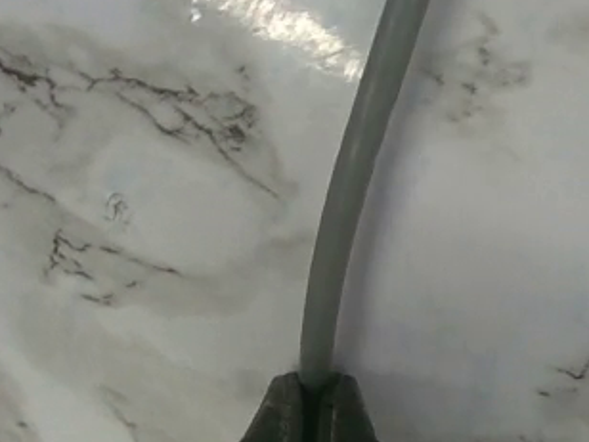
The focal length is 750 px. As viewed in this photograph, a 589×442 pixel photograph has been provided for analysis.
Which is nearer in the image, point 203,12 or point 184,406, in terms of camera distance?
point 203,12

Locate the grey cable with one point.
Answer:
[368,155]

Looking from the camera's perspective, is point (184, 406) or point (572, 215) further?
point (184, 406)

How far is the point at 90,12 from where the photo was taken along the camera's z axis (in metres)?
0.132

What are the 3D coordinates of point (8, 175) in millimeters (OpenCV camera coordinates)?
(-55, -9, 151)

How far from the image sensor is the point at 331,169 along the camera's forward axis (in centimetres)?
13.0

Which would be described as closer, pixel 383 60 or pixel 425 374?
pixel 383 60

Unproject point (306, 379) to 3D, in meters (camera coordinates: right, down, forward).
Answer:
(0.002, 0.031, 0.143)

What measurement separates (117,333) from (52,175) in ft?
0.116

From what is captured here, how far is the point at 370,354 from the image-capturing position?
0.143 metres

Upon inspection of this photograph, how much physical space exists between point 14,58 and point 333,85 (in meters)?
0.059

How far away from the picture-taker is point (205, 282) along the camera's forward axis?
14.7 cm

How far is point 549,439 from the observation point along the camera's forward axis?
0.453 ft

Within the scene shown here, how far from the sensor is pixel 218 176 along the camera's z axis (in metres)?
0.138

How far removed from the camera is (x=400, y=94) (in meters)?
0.122

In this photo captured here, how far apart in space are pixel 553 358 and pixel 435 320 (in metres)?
0.023

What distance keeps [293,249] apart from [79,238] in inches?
1.75

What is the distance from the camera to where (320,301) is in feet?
0.452
